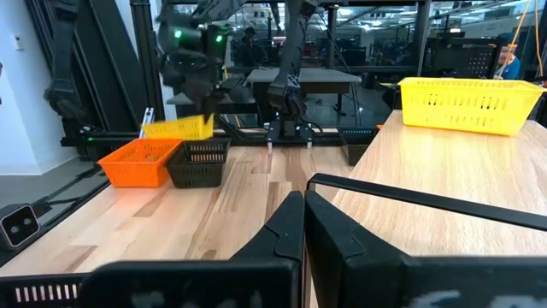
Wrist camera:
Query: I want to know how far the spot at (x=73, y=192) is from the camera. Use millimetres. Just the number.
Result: 2372
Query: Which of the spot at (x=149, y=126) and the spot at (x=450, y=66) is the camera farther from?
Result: spot at (x=450, y=66)
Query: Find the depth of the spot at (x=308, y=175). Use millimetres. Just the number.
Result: 586
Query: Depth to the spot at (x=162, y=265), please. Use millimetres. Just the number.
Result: 34
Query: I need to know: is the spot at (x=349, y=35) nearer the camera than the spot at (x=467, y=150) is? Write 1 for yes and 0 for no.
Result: 0
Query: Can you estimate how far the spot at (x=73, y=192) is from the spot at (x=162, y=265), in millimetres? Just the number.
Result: 2949
